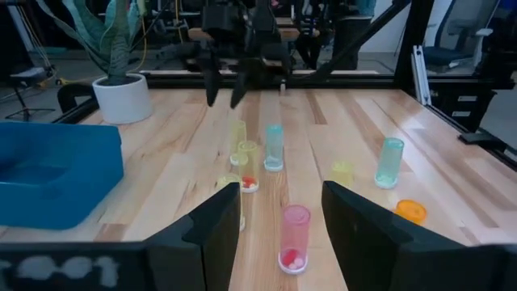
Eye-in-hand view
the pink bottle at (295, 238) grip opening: 2.2 cm.
